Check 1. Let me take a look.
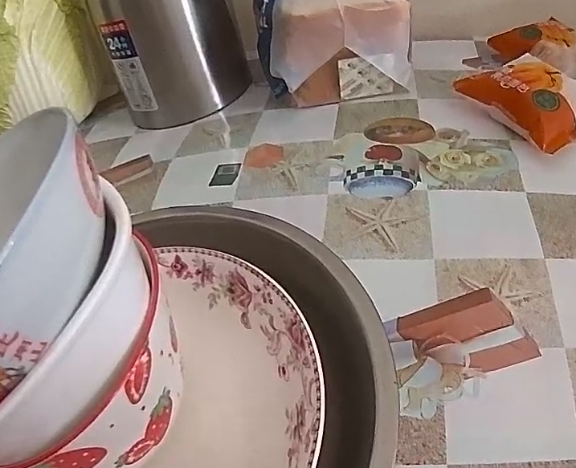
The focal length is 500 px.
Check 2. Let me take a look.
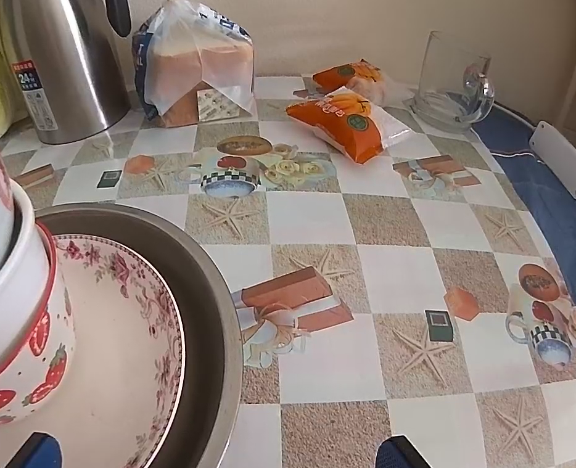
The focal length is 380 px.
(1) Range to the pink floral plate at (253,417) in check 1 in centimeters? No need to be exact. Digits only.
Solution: 19
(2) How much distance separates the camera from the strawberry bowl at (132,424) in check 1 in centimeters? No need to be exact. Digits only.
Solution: 15
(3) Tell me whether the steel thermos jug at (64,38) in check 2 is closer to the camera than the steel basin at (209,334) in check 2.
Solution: no
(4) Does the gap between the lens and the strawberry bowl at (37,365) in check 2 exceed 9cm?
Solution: yes
